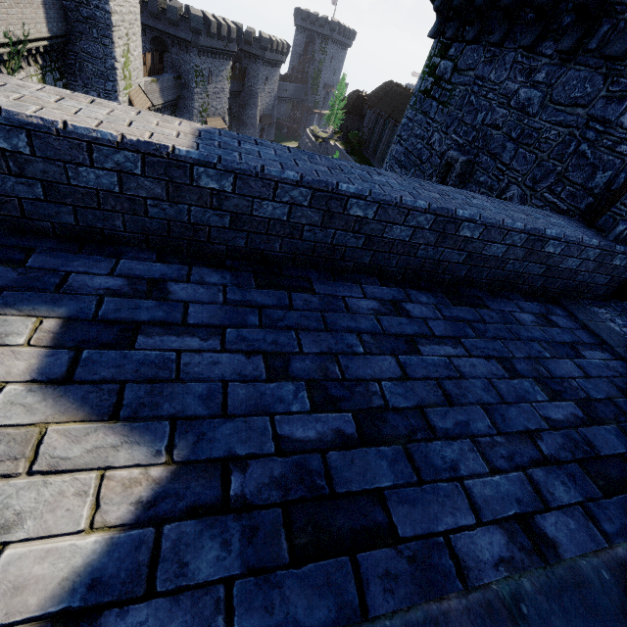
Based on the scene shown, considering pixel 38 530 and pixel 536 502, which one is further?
pixel 536 502

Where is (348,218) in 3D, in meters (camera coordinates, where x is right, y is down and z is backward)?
(0.38, -1.02, -3.38)

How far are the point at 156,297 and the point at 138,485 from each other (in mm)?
1546

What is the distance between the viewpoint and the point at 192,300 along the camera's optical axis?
2.80 m

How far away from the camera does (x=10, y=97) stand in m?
2.41

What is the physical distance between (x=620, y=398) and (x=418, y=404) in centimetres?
269

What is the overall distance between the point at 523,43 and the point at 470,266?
5636mm

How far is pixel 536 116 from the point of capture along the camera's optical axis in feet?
20.2

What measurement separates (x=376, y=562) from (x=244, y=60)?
7205cm

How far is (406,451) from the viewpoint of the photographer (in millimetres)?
2244

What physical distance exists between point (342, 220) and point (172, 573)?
10.1ft

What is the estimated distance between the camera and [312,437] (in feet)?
7.00

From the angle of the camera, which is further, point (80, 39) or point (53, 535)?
point (80, 39)

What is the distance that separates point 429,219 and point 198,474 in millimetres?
3358

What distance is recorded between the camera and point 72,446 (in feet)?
5.54

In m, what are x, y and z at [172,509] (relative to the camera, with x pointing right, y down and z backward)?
(-0.73, 1.02, -1.62)

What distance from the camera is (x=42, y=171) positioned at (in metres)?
2.52

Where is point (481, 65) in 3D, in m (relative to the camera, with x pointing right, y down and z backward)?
(4.04, -5.97, -7.54)

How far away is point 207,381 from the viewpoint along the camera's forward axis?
2.21m

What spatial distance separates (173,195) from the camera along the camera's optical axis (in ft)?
9.34

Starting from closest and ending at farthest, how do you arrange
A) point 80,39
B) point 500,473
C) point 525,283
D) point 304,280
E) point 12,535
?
point 12,535, point 500,473, point 304,280, point 525,283, point 80,39

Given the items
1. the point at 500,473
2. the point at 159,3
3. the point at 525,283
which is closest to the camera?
the point at 500,473

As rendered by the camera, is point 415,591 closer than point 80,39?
Yes
